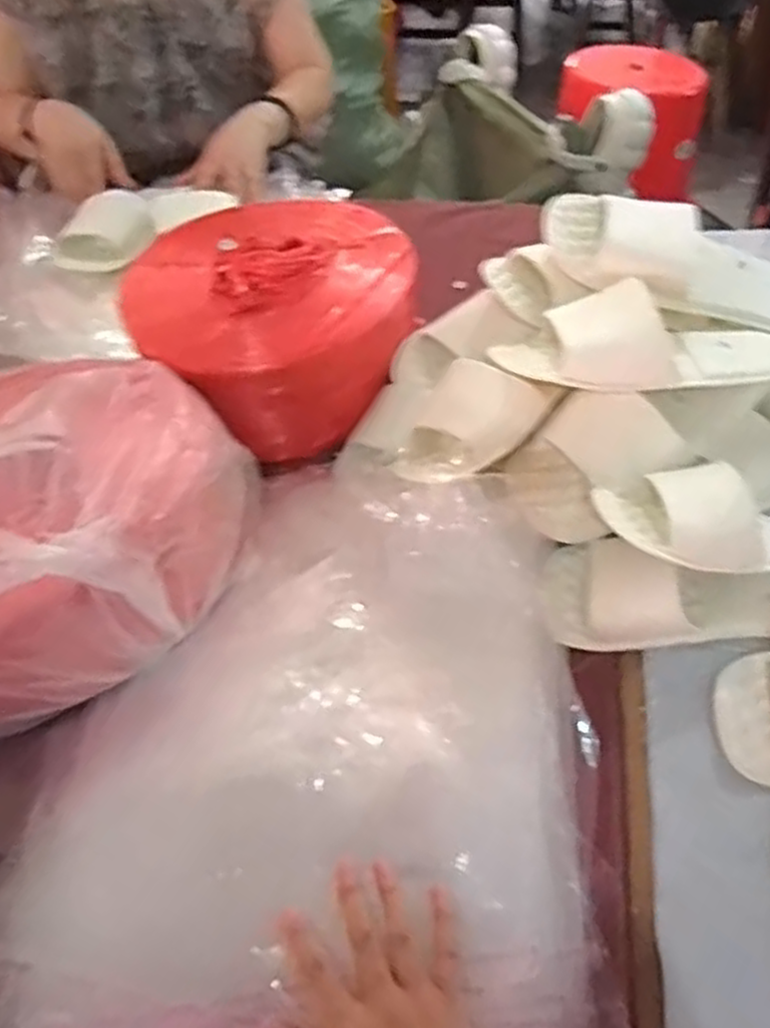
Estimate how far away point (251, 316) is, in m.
0.701
